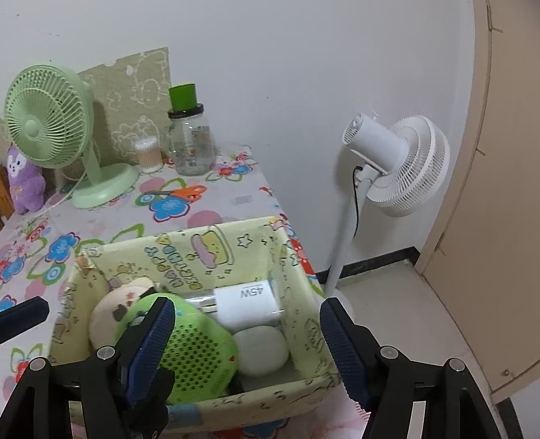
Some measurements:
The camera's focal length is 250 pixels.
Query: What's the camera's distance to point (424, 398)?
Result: 58 millimeters, roughly.
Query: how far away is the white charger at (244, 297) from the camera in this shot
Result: 230 millimeters from the camera.
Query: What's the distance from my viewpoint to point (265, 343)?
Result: Maybe 199 millimeters.
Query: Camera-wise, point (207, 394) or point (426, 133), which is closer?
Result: Closer: point (207, 394)
